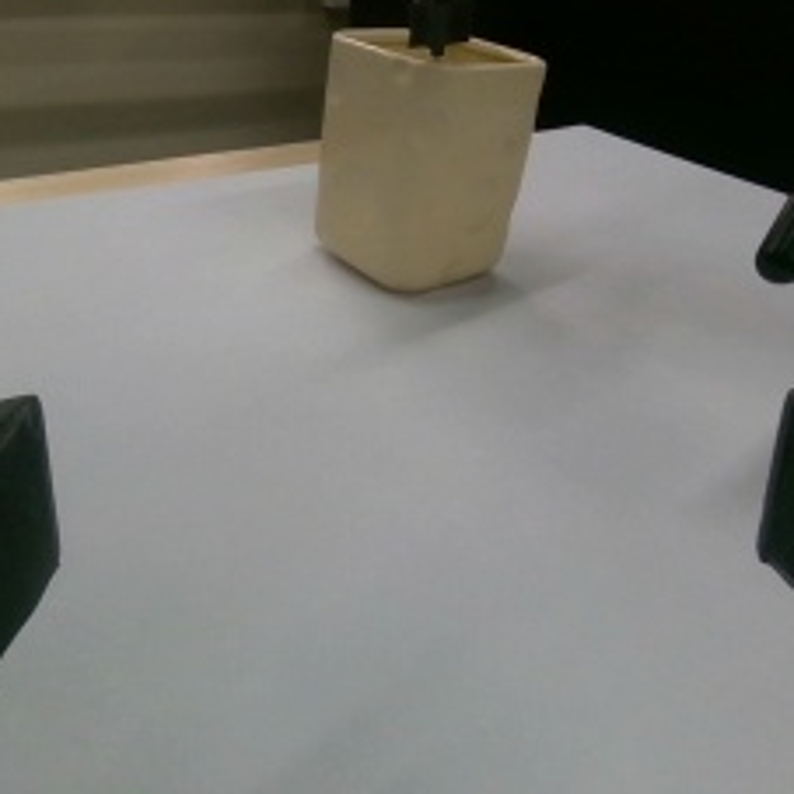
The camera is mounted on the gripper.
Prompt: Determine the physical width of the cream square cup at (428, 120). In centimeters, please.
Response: Roughly 9.4 centimeters

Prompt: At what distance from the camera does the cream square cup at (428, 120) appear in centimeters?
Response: Roughly 32.0 centimeters

